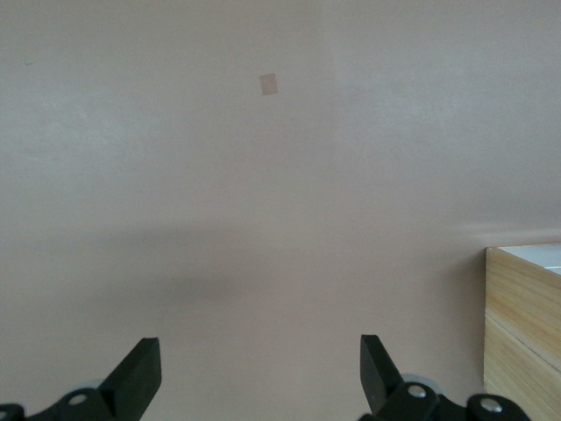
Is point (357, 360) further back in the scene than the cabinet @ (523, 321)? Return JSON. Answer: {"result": true}
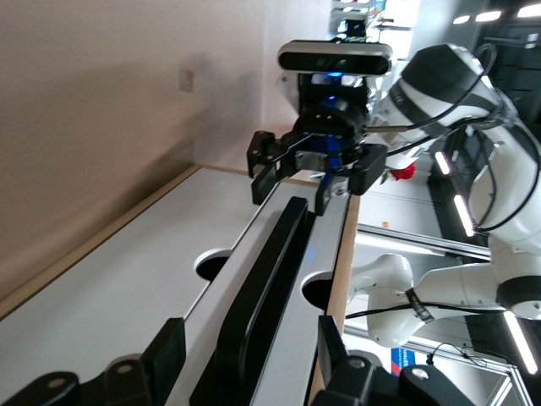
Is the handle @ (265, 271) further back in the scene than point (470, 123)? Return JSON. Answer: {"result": false}
